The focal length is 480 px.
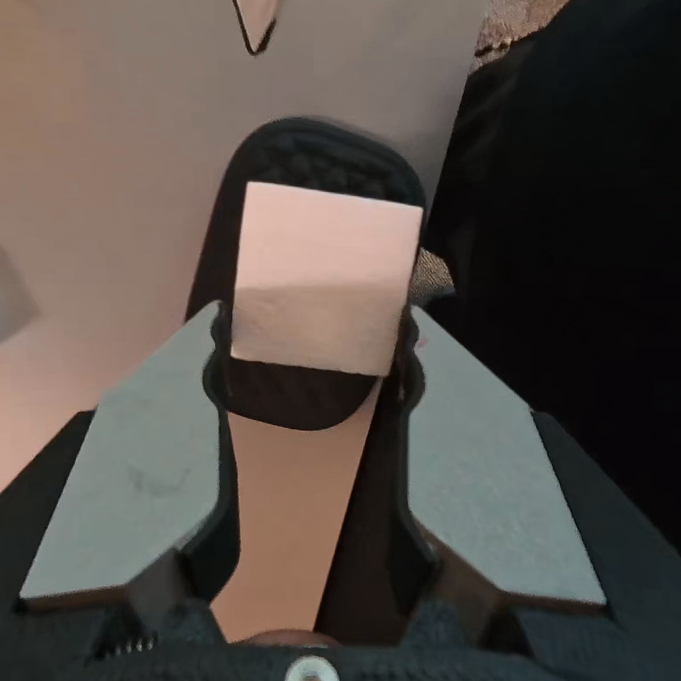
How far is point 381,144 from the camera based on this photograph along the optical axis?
304mm

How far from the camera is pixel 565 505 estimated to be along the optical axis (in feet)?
0.247

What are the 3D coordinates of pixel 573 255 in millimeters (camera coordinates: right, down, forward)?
(109, -40, 236)

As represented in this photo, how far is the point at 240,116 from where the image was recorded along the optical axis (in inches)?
11.45

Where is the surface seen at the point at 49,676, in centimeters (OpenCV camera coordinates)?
(-3.3, 3.8, 5.1)

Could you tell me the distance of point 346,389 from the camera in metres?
0.306

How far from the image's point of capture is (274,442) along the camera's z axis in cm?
32.3

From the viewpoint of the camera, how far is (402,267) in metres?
0.135

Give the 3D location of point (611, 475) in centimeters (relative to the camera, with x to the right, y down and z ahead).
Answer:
(11.5, 5.9, 21.2)

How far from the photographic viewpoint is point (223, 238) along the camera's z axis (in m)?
0.282

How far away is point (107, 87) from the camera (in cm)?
27.9

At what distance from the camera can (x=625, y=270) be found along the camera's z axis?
208mm
